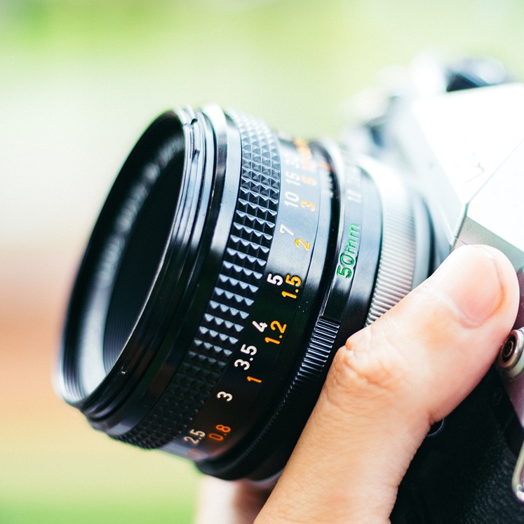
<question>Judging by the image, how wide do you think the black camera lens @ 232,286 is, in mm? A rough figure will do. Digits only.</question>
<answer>55</answer>
